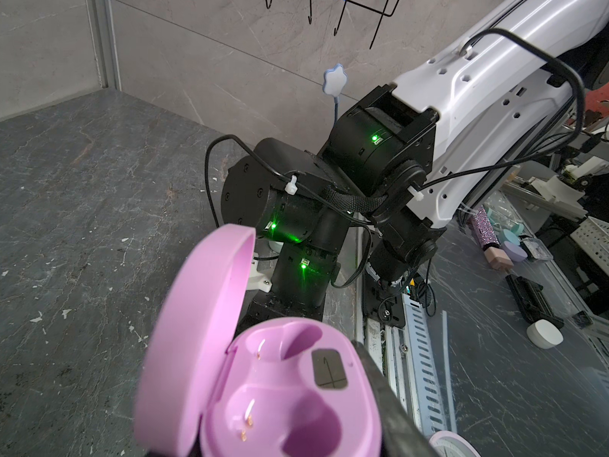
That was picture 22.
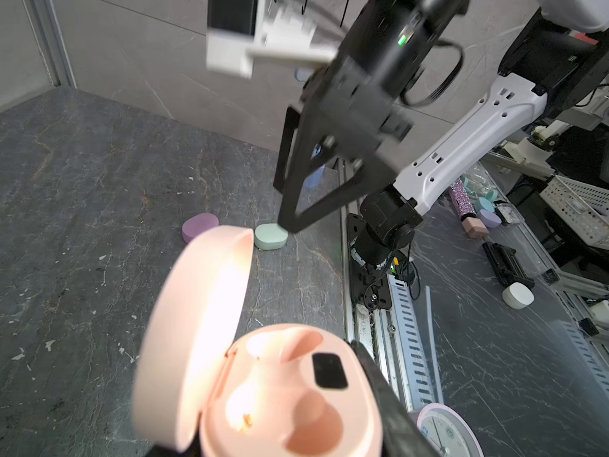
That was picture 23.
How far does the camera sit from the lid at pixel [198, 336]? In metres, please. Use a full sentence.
The range from the camera to the lid at pixel [198, 336] is 0.05 m.
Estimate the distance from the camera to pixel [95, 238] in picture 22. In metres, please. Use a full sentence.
The camera is separated from pixel [95, 238] in picture 22 by 0.35 m.
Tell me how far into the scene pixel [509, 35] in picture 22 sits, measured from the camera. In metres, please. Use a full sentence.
In camera coordinates, pixel [509, 35] in picture 22 has a depth of 0.19 m.
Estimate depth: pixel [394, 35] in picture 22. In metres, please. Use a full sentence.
Pixel [394, 35] in picture 22 has a depth from the camera of 0.53 m.
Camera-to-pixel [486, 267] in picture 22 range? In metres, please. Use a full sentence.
The image puts pixel [486, 267] in picture 22 at a depth of 0.62 m.
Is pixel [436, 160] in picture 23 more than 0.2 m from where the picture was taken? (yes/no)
Yes.
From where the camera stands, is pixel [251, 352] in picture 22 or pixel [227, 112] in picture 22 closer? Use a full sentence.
In the depth comparison of pixel [251, 352] in picture 22 and pixel [227, 112] in picture 22, the closer one is pixel [251, 352] in picture 22.
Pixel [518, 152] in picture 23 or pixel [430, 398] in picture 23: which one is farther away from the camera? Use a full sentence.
In terms of distance to the camera, between pixel [518, 152] in picture 23 and pixel [430, 398] in picture 23 the larger belongs to pixel [518, 152] in picture 23.
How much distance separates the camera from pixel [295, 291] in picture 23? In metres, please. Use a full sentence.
From where the picture was taken, pixel [295, 291] in picture 23 is about 0.41 m away.
